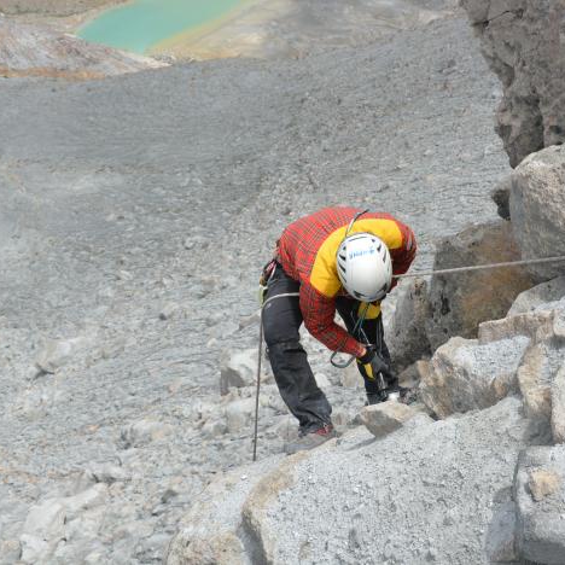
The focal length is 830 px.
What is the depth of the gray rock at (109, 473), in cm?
725.4
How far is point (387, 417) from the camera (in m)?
4.551
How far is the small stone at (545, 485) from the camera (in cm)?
320.7
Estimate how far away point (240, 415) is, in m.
7.297
